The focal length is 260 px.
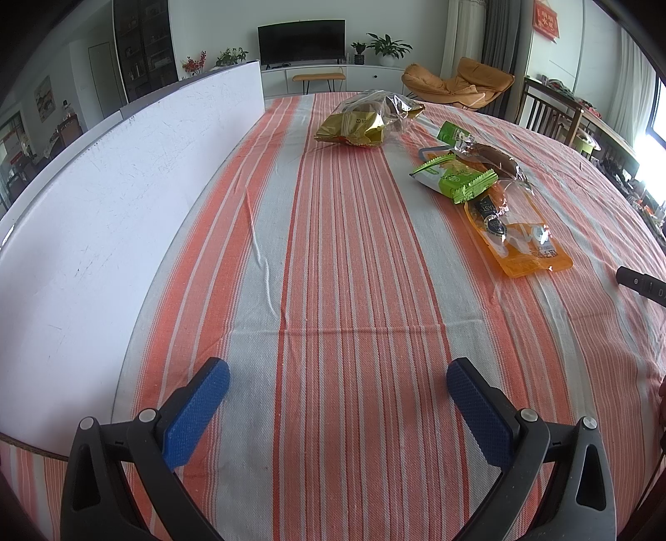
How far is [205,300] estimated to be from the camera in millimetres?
136

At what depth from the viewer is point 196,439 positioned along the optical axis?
71mm

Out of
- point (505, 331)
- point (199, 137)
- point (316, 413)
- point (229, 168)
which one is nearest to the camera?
point (316, 413)

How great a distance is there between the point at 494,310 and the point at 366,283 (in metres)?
0.079

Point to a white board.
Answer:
(104, 200)

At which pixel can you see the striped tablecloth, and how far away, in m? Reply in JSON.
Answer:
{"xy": [341, 250], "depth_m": 0.158}

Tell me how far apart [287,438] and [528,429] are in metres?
0.093

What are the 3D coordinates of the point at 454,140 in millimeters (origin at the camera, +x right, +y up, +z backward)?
(119, 149, -210)

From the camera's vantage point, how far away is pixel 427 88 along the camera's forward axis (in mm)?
1307

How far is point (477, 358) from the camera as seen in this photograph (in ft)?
0.378

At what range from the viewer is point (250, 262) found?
0.500 ft

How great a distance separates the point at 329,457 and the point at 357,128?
0.836 ft

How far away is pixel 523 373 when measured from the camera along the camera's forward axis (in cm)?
10.8

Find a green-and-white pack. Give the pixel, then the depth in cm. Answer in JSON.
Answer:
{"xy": [454, 175], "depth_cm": 18.1}

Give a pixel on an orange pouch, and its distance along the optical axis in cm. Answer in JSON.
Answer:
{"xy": [516, 233], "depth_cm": 16.1}

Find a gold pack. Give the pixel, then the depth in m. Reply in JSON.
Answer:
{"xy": [366, 121], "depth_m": 0.205}

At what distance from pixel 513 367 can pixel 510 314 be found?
34 millimetres

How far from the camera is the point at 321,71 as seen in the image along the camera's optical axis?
184.6cm

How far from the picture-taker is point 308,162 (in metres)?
0.227

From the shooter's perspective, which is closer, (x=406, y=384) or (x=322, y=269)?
(x=406, y=384)

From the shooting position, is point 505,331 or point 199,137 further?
point 199,137

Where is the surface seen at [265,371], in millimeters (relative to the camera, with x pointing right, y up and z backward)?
(-34, -39, -113)
